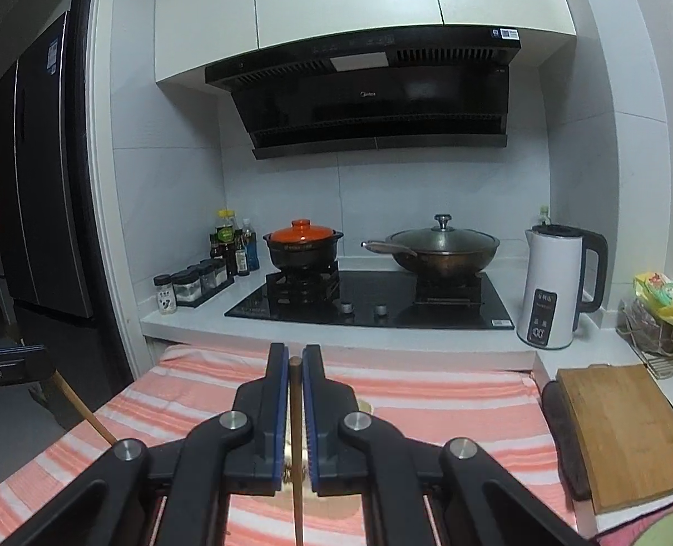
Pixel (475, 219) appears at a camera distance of 44.5in.
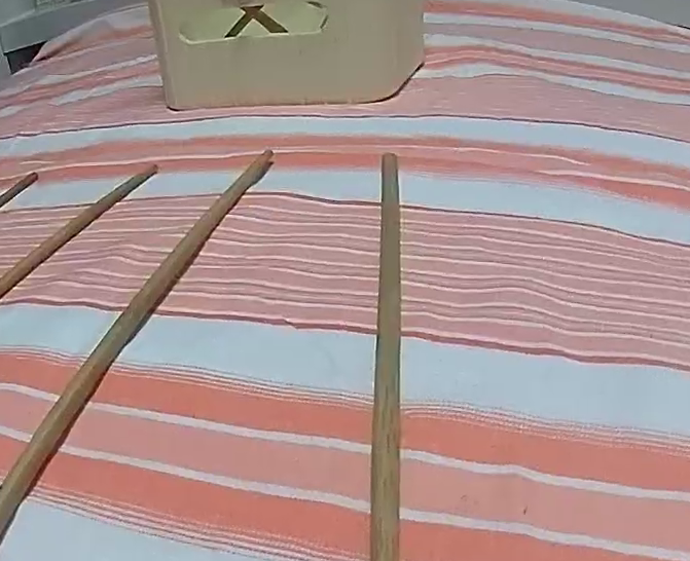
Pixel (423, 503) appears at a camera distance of 5.4in.
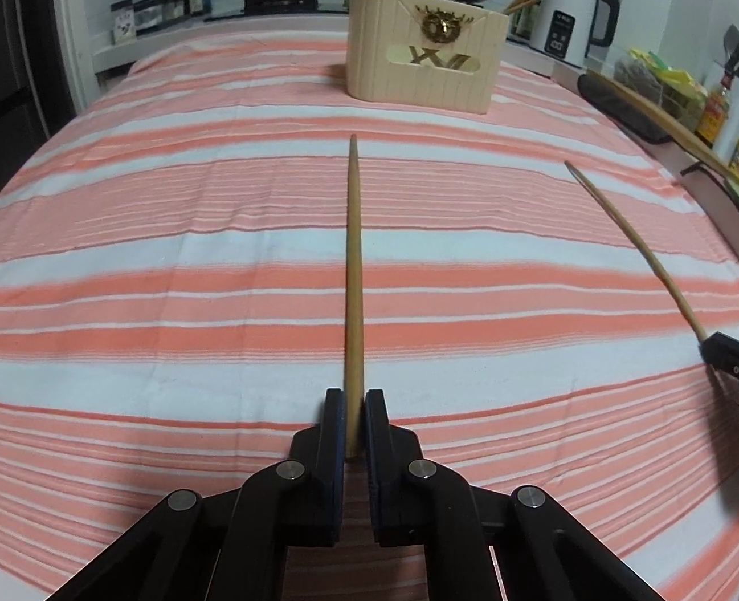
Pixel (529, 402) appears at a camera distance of 5.2in.
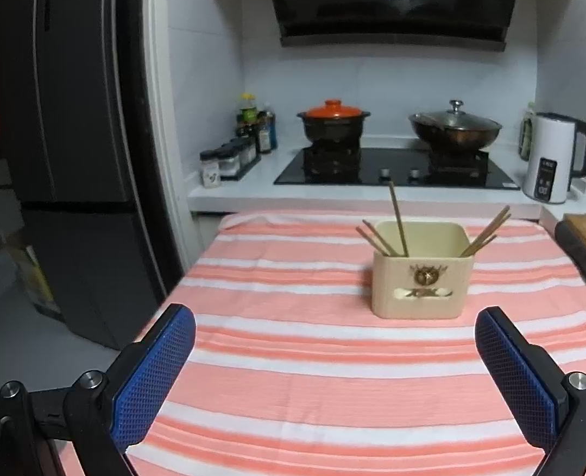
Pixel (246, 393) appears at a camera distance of 16.9in.
